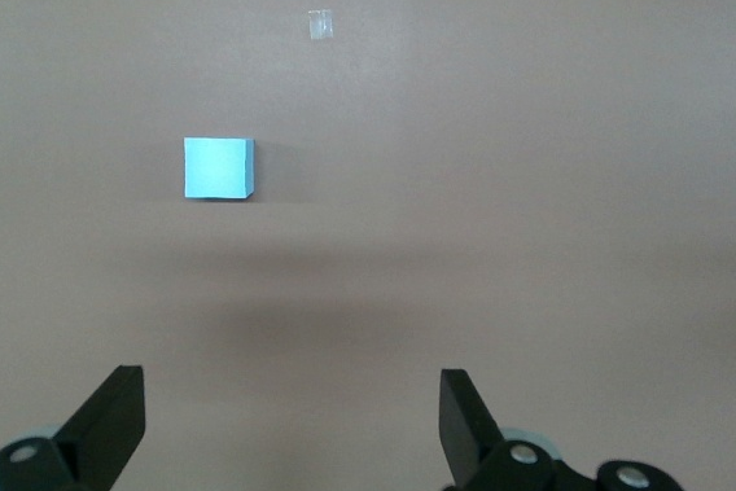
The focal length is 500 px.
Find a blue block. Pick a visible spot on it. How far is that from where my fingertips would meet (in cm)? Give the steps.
Where the fingertips would meet: at (293, 378), depth ≈ 16.4 cm
Blue block: at (219, 163), depth ≈ 51.8 cm
Forward = object depth − fingertip depth = 51.8 − 16.4 = 35.4 cm
Right of the fingertips ≈ -9.9 cm
Down from the fingertips ≈ -8.7 cm
Straight-line distance = √(forward² + right² + down²) = √(35.4² + (-9.9)² + (-8.7)²) = 37.8 cm
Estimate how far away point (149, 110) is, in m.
0.55
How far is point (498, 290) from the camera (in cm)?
58.0
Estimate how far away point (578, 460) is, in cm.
60.8
